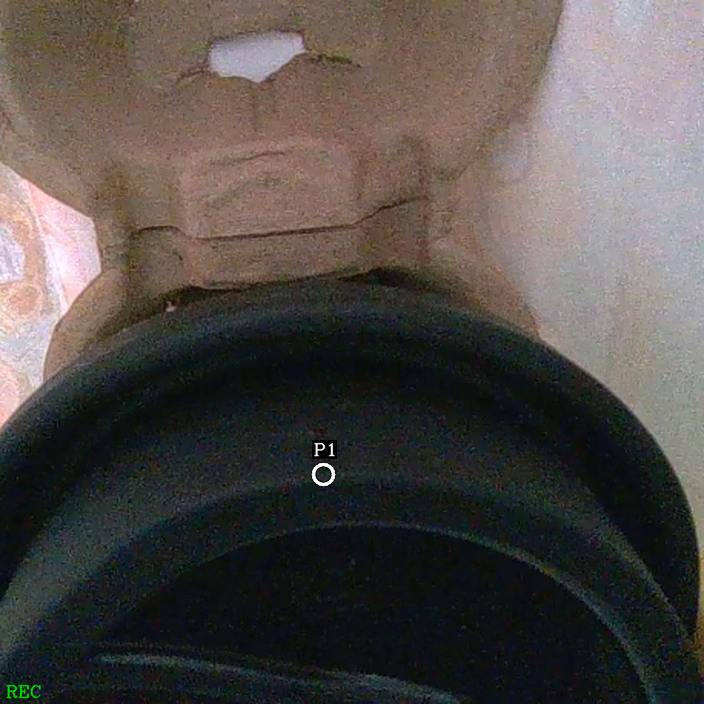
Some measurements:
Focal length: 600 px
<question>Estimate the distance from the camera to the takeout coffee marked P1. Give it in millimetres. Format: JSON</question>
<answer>{"result_mm": 53}</answer>
